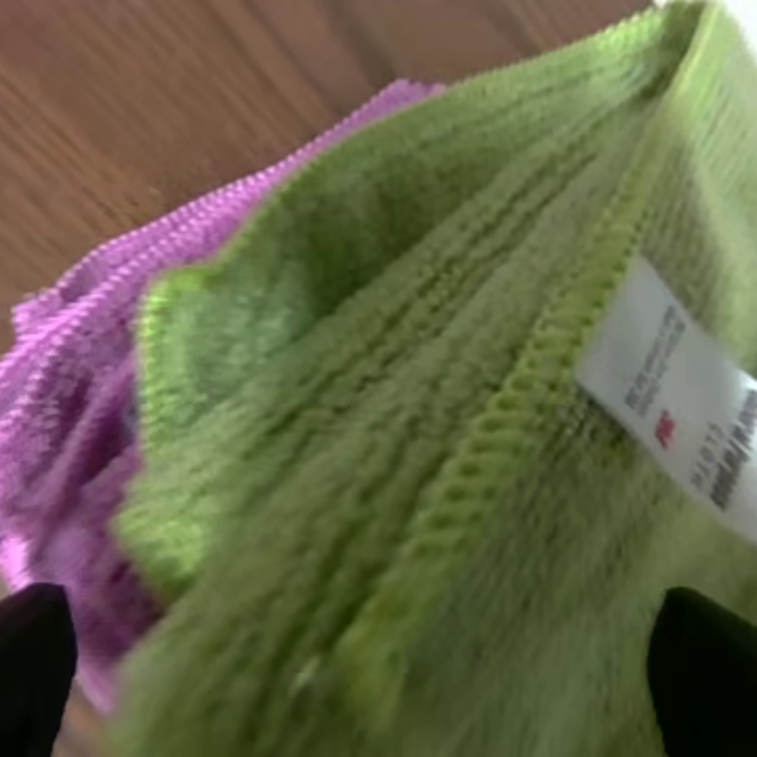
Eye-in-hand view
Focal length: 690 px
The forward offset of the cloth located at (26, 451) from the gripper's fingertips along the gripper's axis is 6.2cm.
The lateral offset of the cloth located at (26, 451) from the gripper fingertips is 7.5cm to the left.
